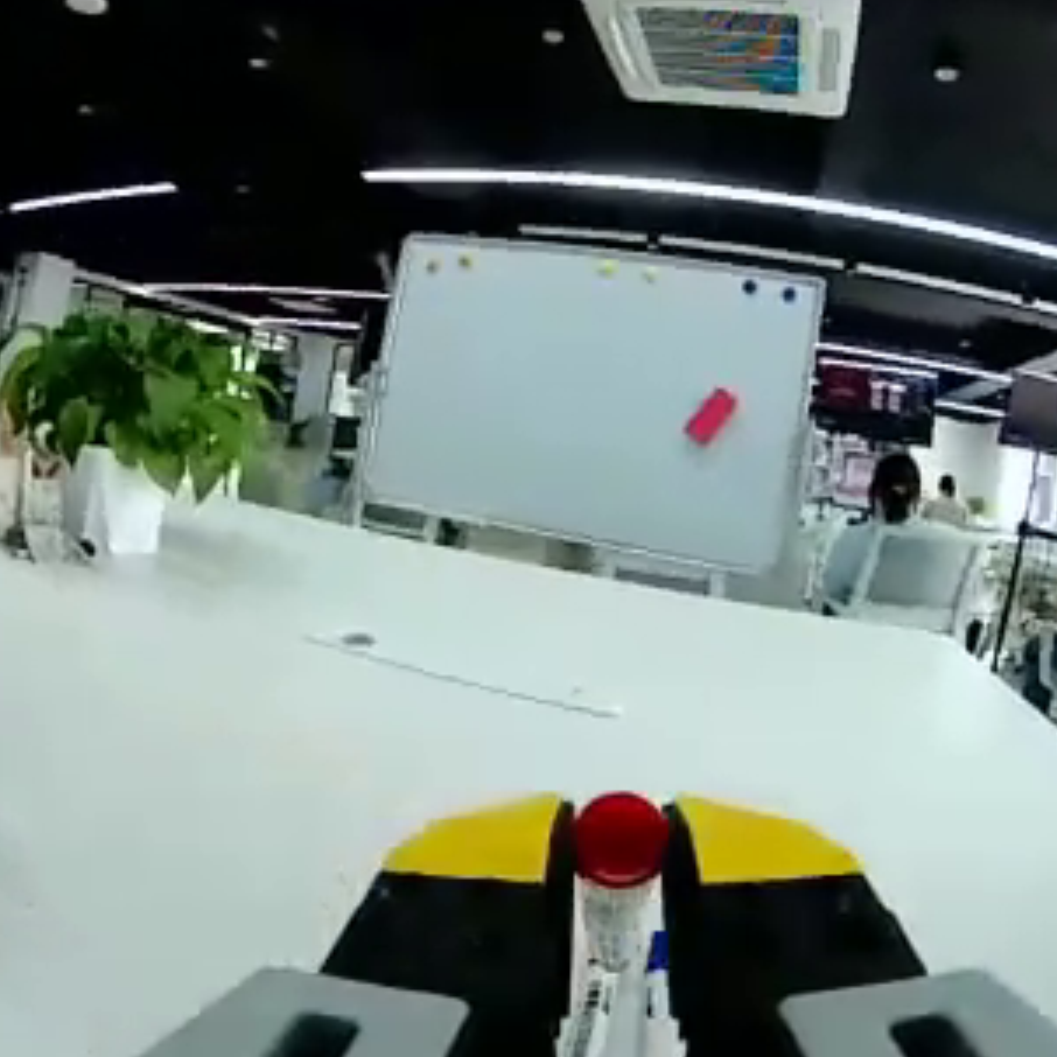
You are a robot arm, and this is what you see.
Q1. If both sat the same distance from one lamp, which of the whiteboard at (x=540, y=383) or the plant would cast the larger shadow?
A1. the whiteboard

Q2. For a grab at the centre of this view, which way should the robot correct to get the plant, left or right?
A2. left

Q3. To get the plant out of the picture by the longest sideways route, do I slide it left or right?
A3. right

Q4. Claim one says the whiteboard at (x=540, y=383) is the smaller object; claim two says the plant is the smaller object. Which is wrong, claim two or claim one?
A4. claim one

